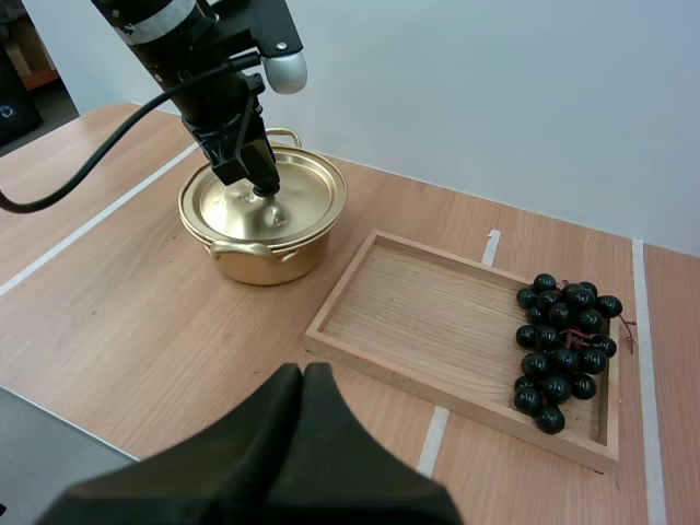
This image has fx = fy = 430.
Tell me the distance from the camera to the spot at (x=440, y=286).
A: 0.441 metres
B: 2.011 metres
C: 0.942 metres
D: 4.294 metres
A: 0.441 metres
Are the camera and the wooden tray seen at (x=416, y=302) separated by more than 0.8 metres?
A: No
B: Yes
A: No
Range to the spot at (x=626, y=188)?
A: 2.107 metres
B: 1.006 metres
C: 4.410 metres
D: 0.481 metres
D: 0.481 metres
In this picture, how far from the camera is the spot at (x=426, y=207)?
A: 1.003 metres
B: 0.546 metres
B: 0.546 metres
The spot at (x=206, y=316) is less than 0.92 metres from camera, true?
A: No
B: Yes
B: Yes
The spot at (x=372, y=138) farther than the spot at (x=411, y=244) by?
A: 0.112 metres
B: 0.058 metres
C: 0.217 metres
A: 0.112 metres
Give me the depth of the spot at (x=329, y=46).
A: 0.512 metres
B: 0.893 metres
A: 0.512 metres
